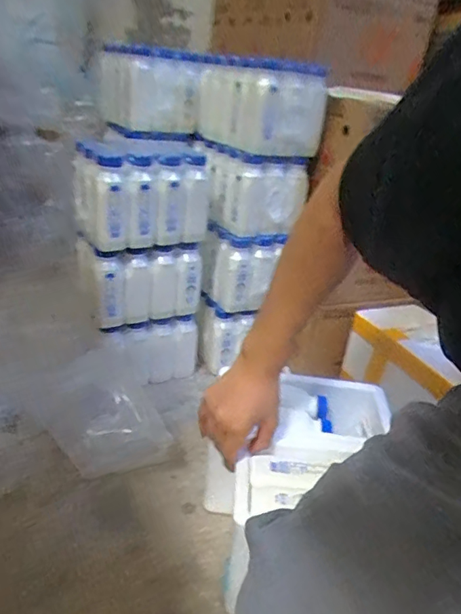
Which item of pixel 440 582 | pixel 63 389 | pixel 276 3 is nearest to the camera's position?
pixel 440 582

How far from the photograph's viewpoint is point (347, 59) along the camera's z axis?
0.893 meters

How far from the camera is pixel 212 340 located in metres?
0.994

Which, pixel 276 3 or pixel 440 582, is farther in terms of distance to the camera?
pixel 276 3

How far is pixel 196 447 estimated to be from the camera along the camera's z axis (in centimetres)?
82.3

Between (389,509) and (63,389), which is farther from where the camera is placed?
(63,389)

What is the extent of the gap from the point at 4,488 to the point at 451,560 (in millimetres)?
657

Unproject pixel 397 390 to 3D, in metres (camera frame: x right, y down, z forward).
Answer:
(0.309, 0.155, 0.899)

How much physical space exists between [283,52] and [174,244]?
526mm

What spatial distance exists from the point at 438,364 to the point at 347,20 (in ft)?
2.089

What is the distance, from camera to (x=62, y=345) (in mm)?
837

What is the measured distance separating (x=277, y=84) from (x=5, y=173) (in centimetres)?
63.1

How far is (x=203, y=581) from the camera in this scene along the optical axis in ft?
2.049

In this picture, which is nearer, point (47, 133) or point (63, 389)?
point (63, 389)

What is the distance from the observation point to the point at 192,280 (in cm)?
90.3

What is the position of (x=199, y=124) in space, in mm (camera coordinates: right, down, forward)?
(-63, -371, 988)

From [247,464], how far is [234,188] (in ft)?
1.665

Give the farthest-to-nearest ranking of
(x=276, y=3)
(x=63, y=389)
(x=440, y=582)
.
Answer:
(x=276, y=3) > (x=63, y=389) > (x=440, y=582)

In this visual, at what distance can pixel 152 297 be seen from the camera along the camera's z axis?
0.880 metres

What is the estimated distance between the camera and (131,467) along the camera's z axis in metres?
0.769

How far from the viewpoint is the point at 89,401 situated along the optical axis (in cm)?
69.4

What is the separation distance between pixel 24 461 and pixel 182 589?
1.053ft

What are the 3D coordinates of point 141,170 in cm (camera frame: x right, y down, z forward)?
(-13.9, -21.3, 75.6)
